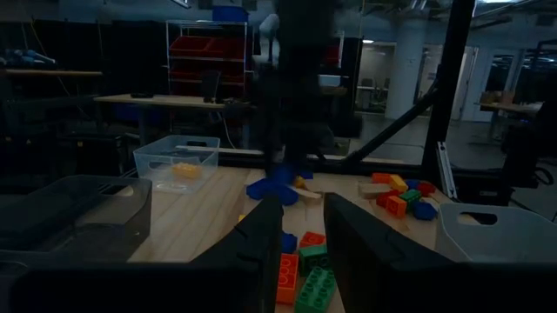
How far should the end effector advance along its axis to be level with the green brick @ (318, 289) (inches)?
Around 6.1 inches to go.

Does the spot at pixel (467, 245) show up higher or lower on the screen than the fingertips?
The spot at pixel (467, 245) is lower in the picture.

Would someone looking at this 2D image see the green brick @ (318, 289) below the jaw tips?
Yes.

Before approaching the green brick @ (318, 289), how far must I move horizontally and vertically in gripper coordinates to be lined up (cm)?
Go 3.2 centimetres to the right and 19.4 centimetres down.

